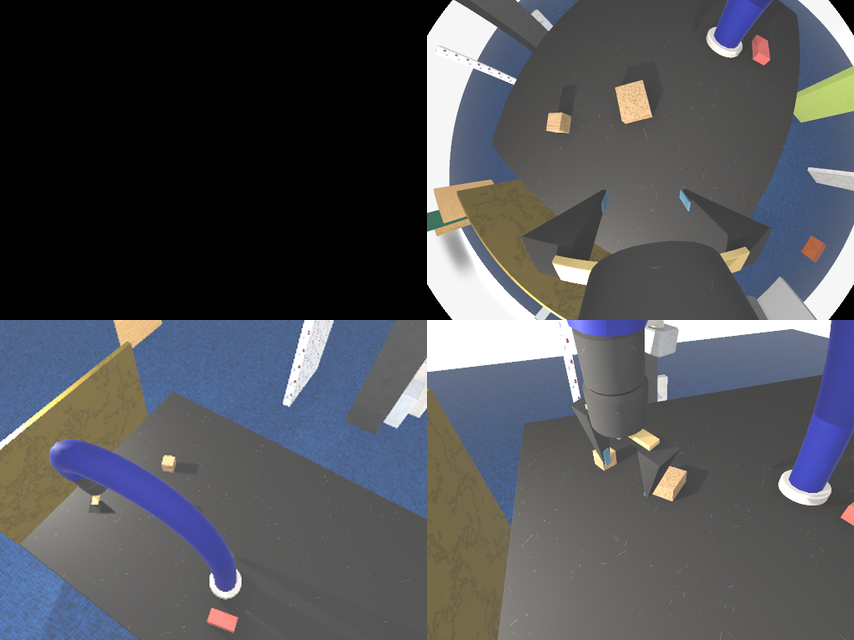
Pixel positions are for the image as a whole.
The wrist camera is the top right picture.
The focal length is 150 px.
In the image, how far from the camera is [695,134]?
0.913ft

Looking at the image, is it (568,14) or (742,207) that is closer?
(742,207)

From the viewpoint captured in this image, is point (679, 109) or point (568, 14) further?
point (568, 14)

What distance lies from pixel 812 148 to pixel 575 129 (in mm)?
1988

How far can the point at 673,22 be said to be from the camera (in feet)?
0.887

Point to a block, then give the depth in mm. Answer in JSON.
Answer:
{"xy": [558, 122], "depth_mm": 275}

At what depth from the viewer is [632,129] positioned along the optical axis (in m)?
0.294

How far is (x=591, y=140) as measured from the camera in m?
0.305

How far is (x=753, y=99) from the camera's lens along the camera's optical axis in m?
0.256

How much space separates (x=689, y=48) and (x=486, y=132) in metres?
2.539

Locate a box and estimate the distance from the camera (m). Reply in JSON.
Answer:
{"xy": [633, 102], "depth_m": 0.262}

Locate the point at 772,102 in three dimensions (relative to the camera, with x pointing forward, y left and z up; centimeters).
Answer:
(24.8, -31.1, 13.5)

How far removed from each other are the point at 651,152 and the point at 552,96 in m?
0.279

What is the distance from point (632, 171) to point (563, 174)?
6.45 inches

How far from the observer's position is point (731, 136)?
0.880ft

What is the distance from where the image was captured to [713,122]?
0.272 metres

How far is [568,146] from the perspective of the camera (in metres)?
0.314

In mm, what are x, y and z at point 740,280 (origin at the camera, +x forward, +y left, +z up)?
(1004, -1036, -1251)

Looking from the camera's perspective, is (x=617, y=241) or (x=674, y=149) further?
(x=617, y=241)
